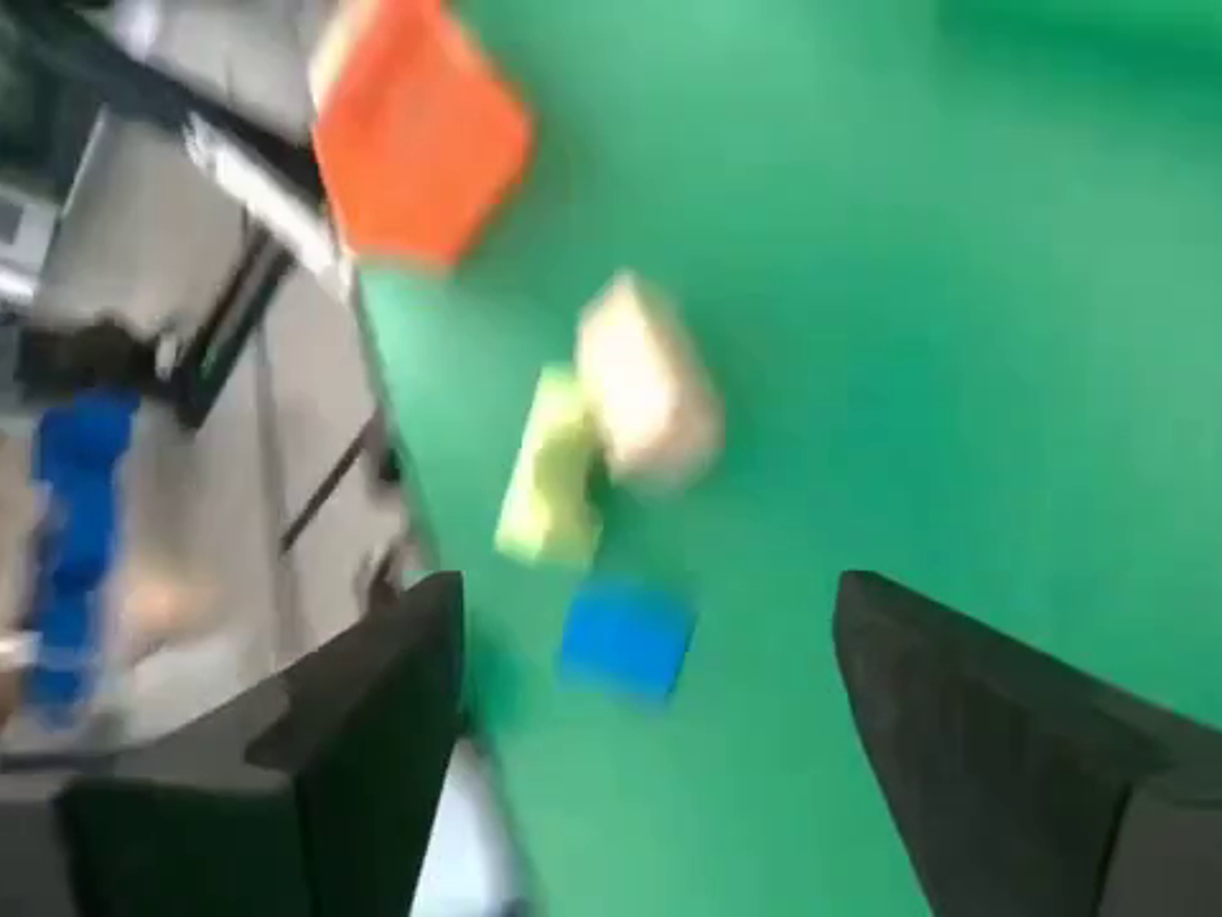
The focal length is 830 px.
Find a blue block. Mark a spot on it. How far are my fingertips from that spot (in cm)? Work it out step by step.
Where the fingertips would meet: pixel (644, 604), depth ≈ 10.9 cm
Blue block: pixel (627, 632), depth ≈ 27.6 cm
Ahead = object depth - fingertip depth = 27.6 - 10.9 = 16.7 cm
Right of the fingertips ≈ 1.0 cm
Down from the fingertips ≈ 3.8 cm
Distance = sqrt(ahead^2 + right^2 + down^2) = sqrt(16.7^2 + 1.0^2 + 3.8^2) = 17.2 cm
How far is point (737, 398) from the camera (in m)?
0.282
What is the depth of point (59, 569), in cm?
277.2
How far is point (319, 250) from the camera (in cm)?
55.3
